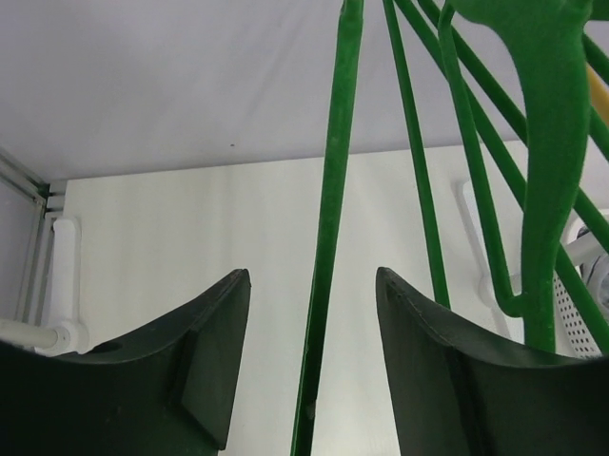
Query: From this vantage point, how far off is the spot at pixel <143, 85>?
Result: Approx. 46.3 centimeters.
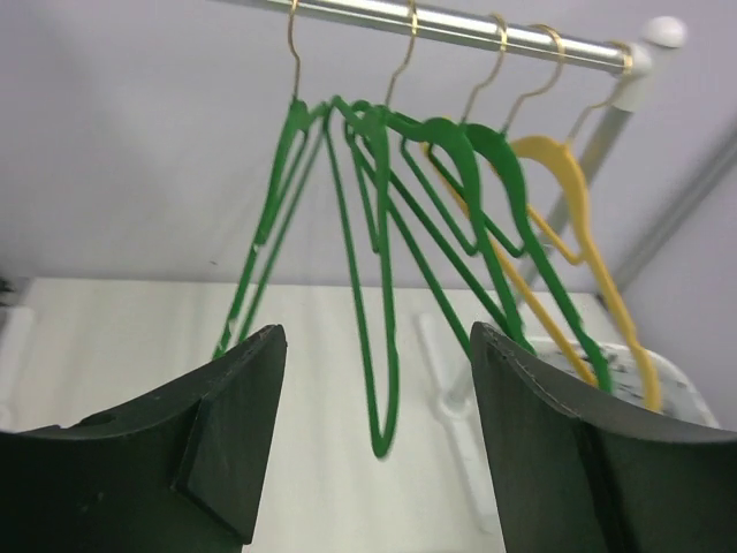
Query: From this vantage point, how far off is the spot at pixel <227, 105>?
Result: Approx. 58.9 centimeters.
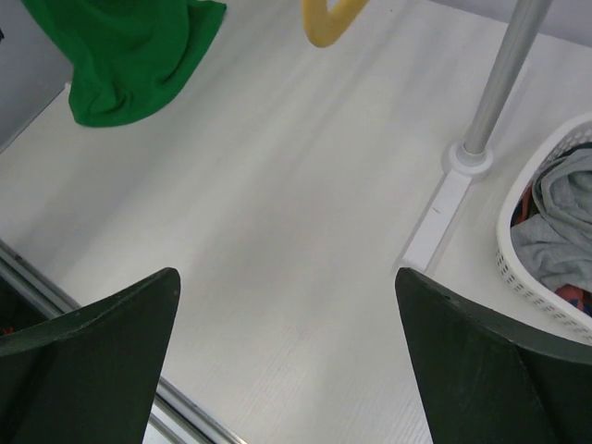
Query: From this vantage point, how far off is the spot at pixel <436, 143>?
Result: Approx. 50.3 centimeters.
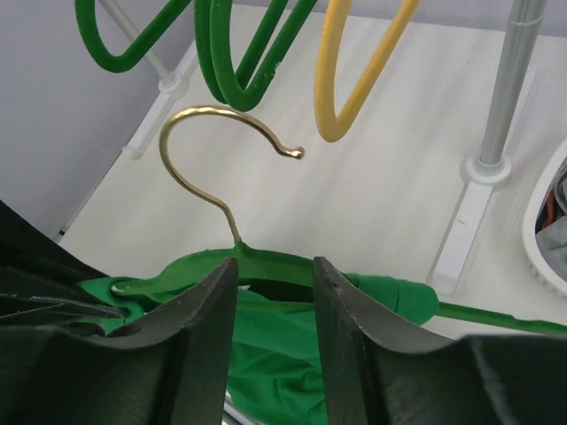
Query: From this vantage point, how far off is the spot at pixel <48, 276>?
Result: Approx. 22.3 centimeters.
